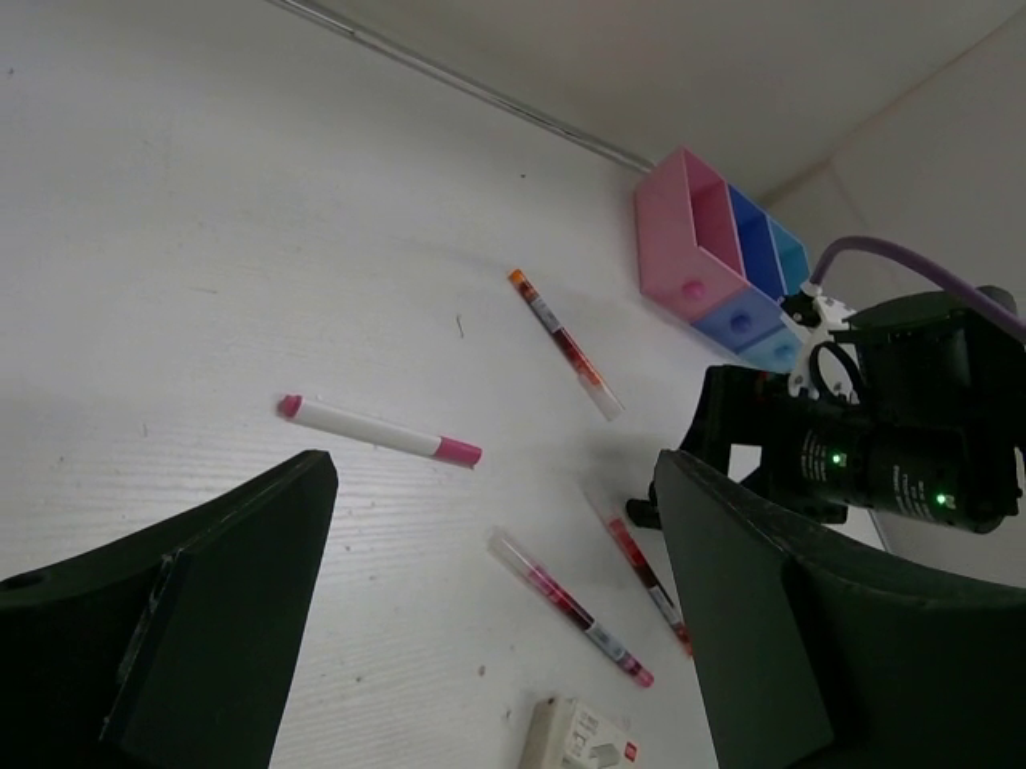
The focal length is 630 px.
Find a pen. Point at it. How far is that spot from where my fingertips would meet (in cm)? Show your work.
Where the fingertips would meet: at (492, 462), depth ≈ 14.9 cm
Pen: at (504, 545), depth ≈ 37.7 cm
Ahead = object depth - fingertip depth = 37.7 - 14.9 = 22.8 cm
Right of the fingertips ≈ -0.2 cm
Down from the fingertips ≈ 7.5 cm
Total distance = √(ahead² + right² + down²) = √(22.8² + (-0.2)² + 7.5²) = 24.0 cm
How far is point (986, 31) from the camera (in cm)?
69.6
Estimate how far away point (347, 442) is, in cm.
34.3
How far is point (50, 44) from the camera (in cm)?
34.0
